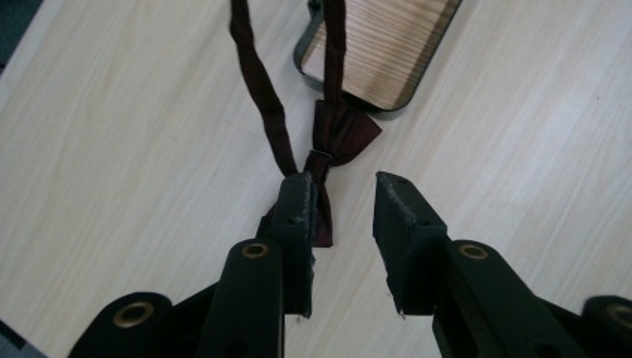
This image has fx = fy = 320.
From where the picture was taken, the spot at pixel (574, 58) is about 25.1 cm away.
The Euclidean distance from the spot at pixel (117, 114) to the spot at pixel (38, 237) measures 14.1 cm.
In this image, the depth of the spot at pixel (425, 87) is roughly 26.5 cm.
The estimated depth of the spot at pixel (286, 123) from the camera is 27.9 cm.
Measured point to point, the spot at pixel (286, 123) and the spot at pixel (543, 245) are 22.4 cm apart.
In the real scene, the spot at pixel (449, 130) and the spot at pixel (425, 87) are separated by 4.1 cm, point to point.
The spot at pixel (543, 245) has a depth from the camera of 24.4 cm.
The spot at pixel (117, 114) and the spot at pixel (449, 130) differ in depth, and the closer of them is the spot at pixel (449, 130).
